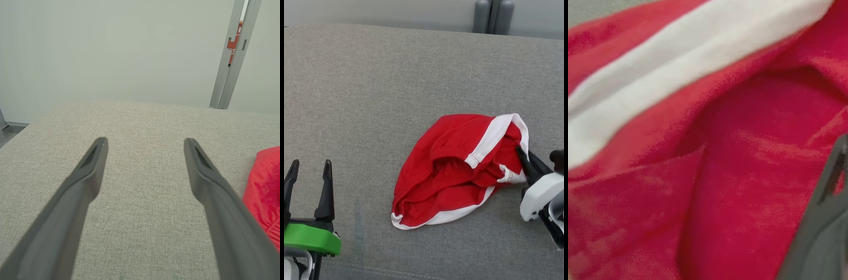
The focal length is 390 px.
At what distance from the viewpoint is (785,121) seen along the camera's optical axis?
0.426ft

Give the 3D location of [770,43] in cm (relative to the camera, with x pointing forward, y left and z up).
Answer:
(11.4, -1.7, 2.8)

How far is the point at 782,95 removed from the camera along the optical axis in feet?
0.434

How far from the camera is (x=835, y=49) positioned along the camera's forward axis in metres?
0.118

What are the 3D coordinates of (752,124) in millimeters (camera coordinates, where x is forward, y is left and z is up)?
(134, -14, 5)

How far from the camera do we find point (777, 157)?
0.126m

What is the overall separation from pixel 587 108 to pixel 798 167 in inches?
2.51

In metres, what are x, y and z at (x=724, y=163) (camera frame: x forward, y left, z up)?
(0.133, -0.006, -0.008)

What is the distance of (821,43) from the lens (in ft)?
0.394

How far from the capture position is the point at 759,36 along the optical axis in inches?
4.48

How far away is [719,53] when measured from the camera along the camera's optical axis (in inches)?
4.61

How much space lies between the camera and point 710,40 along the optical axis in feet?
0.392

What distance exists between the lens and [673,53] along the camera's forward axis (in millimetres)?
124
